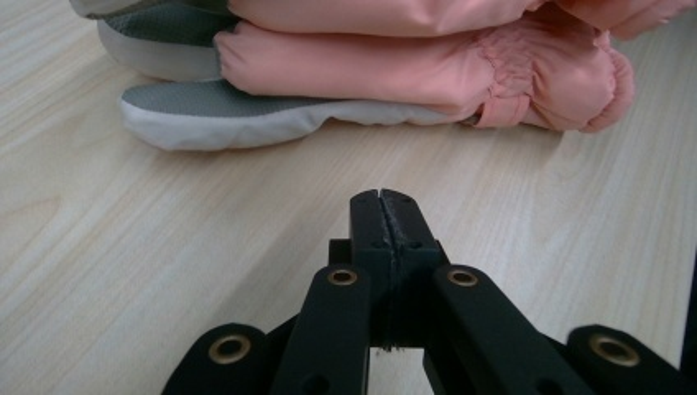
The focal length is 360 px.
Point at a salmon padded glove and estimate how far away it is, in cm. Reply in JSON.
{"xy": [533, 71], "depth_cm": 14.9}
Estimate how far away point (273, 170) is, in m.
0.151
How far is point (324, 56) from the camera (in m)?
0.132
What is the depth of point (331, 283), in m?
0.069
